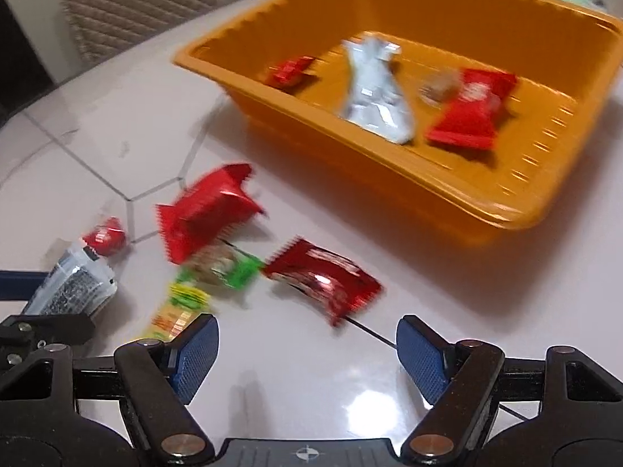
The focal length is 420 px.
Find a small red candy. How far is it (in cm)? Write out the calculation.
Pixel: (331, 278)
Opposite edges: (283, 249), (361, 308)
Size in the image = √((361 - 283)² + (308 - 249)²) = 98 px
True size ≈ 5.2 cm
Distance = focal length · true size / size in the image = 420 · 5.2 / 98 = 22.3 cm
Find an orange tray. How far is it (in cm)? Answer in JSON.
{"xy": [567, 52], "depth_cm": 24.7}
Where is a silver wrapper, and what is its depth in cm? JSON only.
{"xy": [375, 104], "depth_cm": 27.3}
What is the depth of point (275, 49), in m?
0.335
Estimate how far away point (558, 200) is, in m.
0.216
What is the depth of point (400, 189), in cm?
22.1
